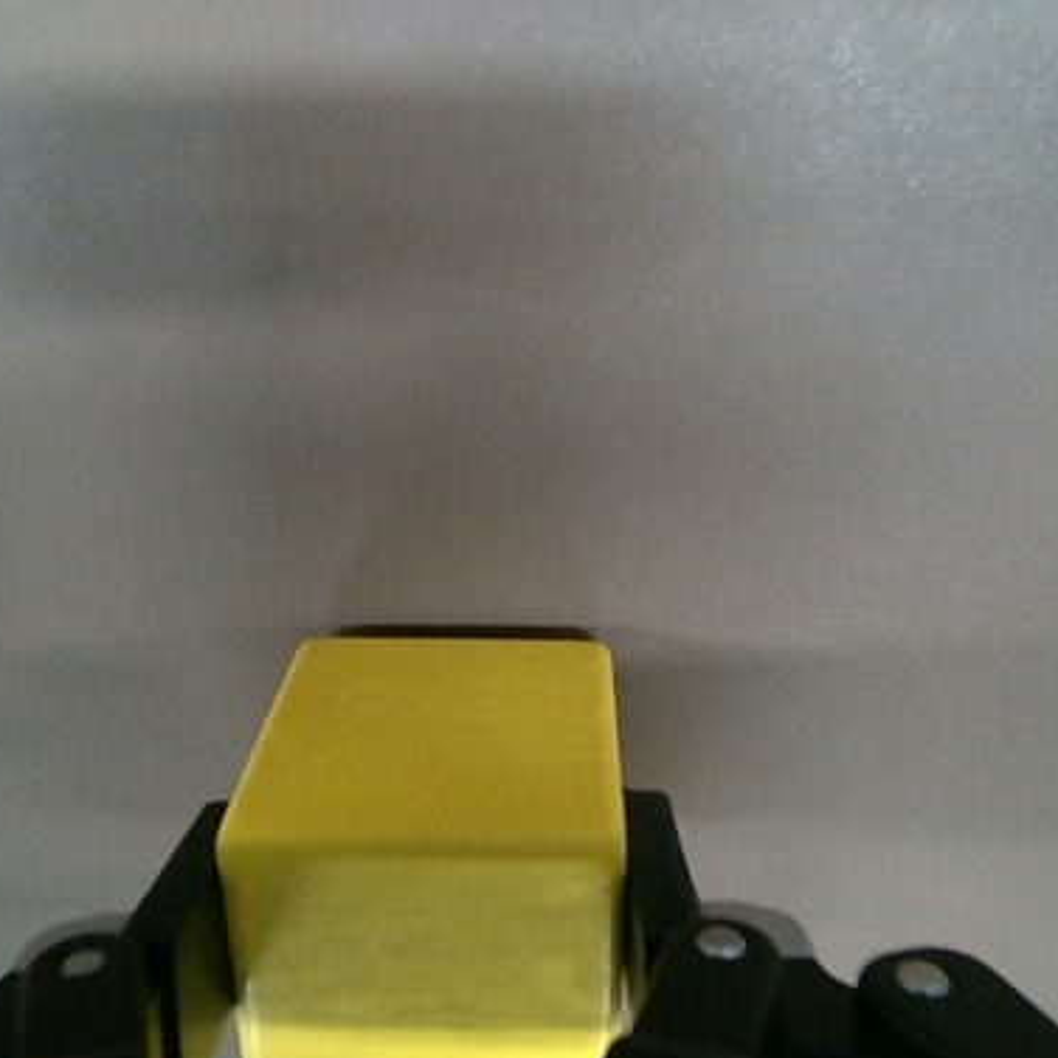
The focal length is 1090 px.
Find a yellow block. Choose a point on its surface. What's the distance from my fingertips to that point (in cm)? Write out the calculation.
Where the fingertips would meet: at (433, 848), depth ≈ 16.4 cm
Yellow block: at (417, 870), depth ≈ 13.3 cm
Forward = object depth - fingertip depth = 13.3 - 16.4 = -3.1 cm
Right of the fingertips ≈ 0.0 cm
Down from the fingertips ≈ -0.8 cm
Straight-line distance = sqrt(forward^2 + right^2 + down^2) = sqrt((-3.1)^2 + 0.0^2 + (-0.8)^2) = 3.2 cm
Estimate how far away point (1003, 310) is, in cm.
16.2
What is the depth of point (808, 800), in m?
0.187
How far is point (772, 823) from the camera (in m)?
0.189
